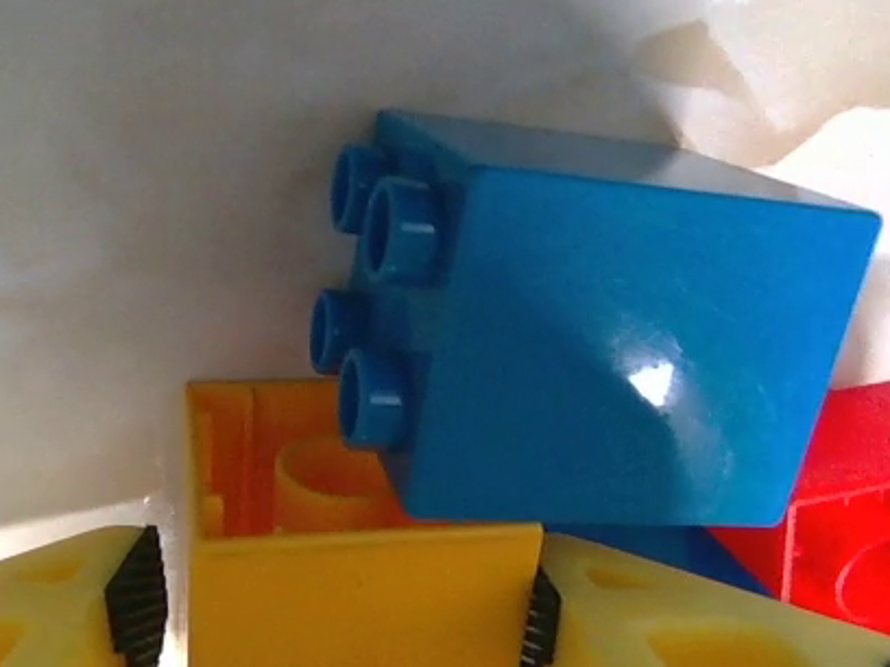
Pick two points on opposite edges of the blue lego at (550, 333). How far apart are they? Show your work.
Physical size ≈ 4.9 cm
Edges: (318, 298), (832, 376)
Size in pixels = √((832 − 318)² + (376 − 298)²) = 520 px
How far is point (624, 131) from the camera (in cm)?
10.1
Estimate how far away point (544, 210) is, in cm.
6.8
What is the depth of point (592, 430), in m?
0.075
